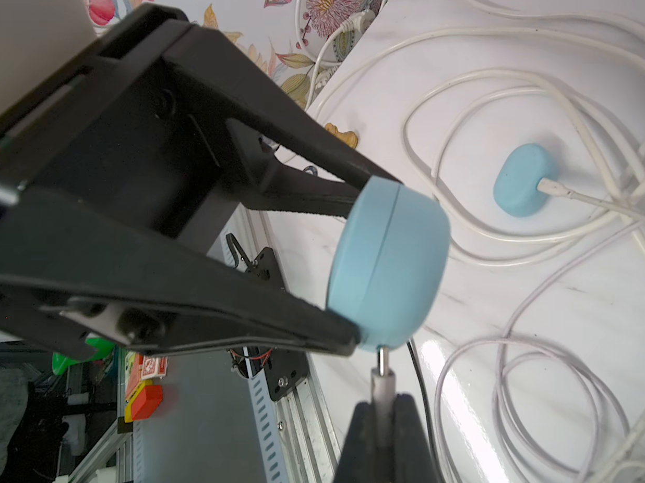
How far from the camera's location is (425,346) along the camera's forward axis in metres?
0.335

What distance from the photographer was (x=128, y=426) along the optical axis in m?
0.770

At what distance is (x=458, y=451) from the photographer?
290mm

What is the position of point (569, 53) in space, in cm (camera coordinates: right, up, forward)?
(22.6, 16.1, 28.7)

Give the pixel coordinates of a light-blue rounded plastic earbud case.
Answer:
(390, 257)

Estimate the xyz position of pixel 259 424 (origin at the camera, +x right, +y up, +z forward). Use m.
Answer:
(-0.081, -0.226, 0.492)

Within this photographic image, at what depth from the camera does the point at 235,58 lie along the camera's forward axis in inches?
4.23

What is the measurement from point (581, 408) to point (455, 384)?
0.098 m

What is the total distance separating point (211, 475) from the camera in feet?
1.790

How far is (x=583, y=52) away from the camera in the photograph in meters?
0.279

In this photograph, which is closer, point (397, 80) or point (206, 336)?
point (206, 336)

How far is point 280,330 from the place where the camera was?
3.44 inches

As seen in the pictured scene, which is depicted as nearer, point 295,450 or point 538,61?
point 538,61

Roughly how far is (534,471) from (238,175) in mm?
285

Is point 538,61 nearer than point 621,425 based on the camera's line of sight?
No

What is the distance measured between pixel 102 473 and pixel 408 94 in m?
0.894

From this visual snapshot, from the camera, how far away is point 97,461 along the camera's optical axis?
0.808 metres

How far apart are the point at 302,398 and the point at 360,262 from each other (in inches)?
15.95

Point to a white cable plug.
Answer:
[382, 381]
